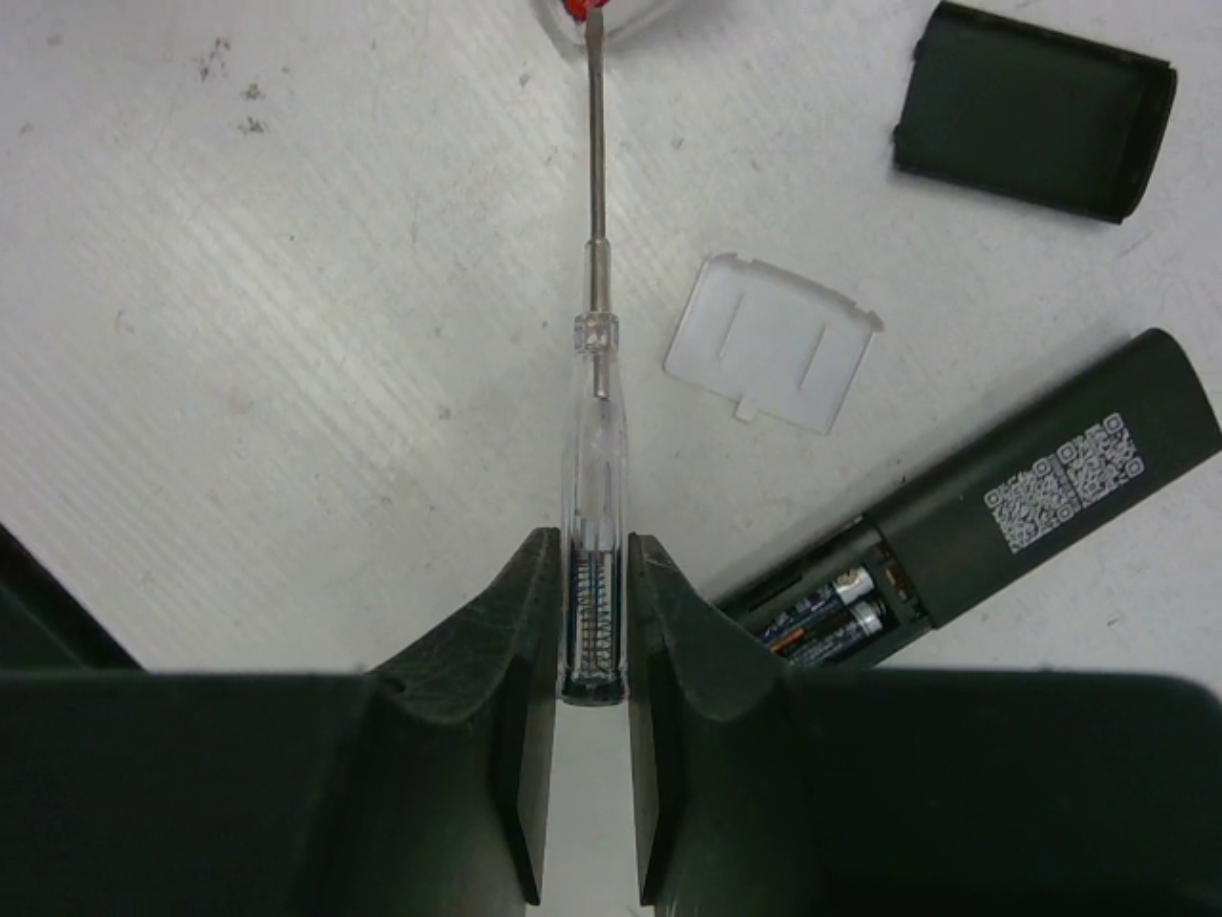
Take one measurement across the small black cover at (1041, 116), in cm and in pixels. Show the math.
True size ≈ 6.2 cm
Edge pixels: (912, 83), (1159, 146)
Apparent size = √((1159 - 912)² + (146 - 83)²) = 255 px
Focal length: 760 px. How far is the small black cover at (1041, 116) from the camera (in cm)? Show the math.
Distance = focal length · true size / apparent size = 760 · 6.2 / 255 = 18.5 cm
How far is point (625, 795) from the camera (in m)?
0.216
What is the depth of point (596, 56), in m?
0.177
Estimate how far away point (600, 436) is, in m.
0.139
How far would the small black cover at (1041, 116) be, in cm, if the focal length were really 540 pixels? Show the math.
Distance = focal length · true size / apparent size = 540 · 6.2 / 255 = 13.1 cm
